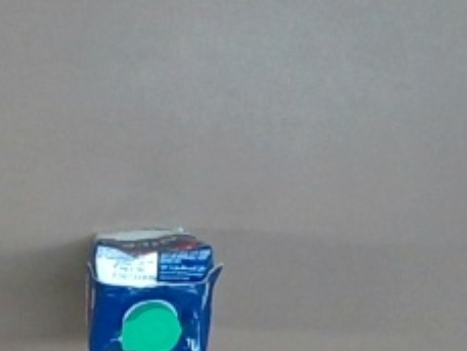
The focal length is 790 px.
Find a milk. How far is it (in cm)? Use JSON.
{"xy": [151, 296], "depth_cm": 44.6}
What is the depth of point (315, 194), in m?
0.64
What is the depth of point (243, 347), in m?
0.66
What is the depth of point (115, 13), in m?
0.62
